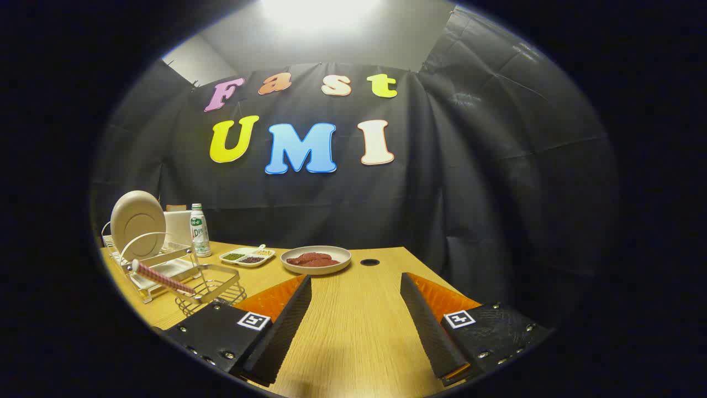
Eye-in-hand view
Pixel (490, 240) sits 552 mm from the camera.
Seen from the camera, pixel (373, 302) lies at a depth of 271 mm.
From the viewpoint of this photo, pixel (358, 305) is 262 mm away.
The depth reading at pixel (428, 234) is 808 mm.
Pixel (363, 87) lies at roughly 888 mm from the camera.
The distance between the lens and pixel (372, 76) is 901 mm.
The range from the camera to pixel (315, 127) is 834 mm.
